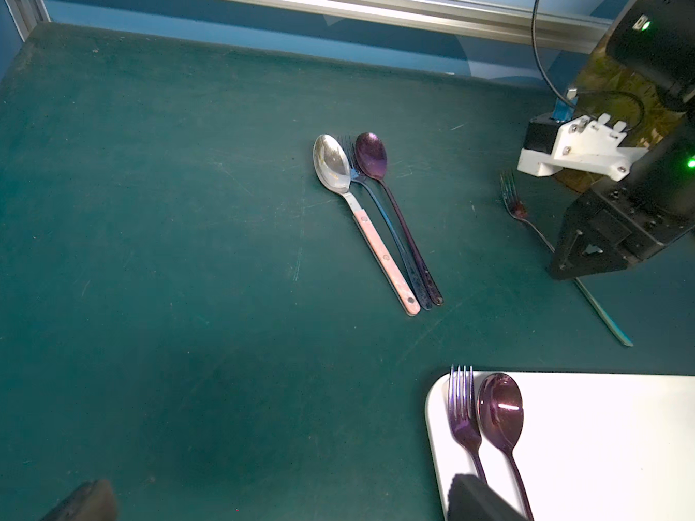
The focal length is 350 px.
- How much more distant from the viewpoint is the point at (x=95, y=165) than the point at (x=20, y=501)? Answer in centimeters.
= 14.2
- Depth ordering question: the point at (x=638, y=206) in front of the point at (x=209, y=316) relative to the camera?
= no
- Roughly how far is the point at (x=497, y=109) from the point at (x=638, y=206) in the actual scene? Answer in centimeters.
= 28.0
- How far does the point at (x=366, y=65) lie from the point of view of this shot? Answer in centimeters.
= 53.0
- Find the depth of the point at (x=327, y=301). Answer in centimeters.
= 31.2
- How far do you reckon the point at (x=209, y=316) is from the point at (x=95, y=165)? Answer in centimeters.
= 20.2
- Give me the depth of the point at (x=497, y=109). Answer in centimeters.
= 54.9
